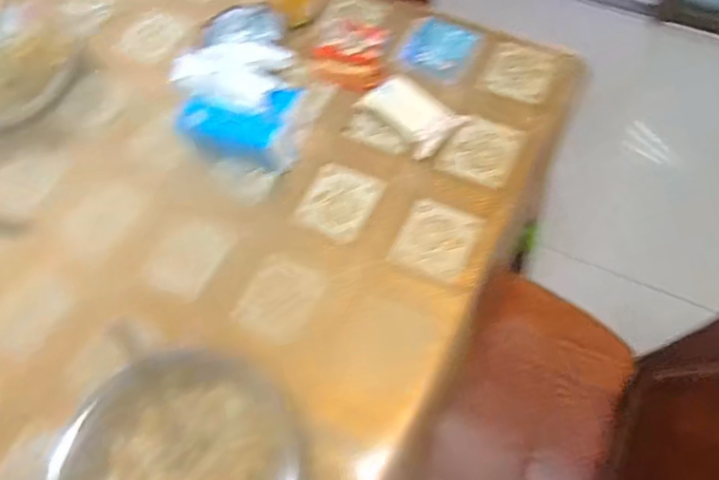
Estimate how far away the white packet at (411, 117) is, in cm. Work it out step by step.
Edges: (378, 84), (444, 144)
True size: about 10.3 cm
Size in pixels = sqrt((444 - 378)^2 + (144 - 84)^2) = 89 px
Focal length: about 580 px
Depth = focal length * true size / size in pixels = 580 * 10.3 / 89 = 67.1 cm
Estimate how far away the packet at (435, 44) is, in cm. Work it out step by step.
Edges: (407, 36), (470, 61)
True size: about 8.5 cm
Size in pixels = sqrt((470 - 407)^2 + (61 - 36)^2) = 68 px
Depth = focal length * true size / size in pixels = 580 * 8.5 / 68 = 72.5 cm
